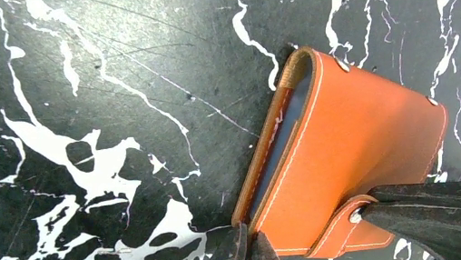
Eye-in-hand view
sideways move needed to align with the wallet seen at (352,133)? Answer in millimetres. Right by 40 millimetres.
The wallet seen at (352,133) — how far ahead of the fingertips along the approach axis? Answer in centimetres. 2.8 centimetres.
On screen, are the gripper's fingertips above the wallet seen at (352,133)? No.
